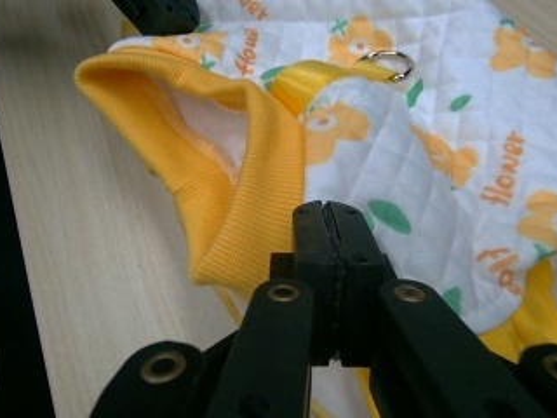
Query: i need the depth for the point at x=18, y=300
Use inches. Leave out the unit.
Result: 10.1
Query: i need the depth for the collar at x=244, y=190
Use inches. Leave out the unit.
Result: 3.9
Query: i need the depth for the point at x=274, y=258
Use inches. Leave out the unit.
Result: 3.4
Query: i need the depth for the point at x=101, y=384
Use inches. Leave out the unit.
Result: 5.5
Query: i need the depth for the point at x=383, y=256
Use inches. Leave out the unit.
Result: 2.9
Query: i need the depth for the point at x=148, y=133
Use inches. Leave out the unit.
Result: 5.7
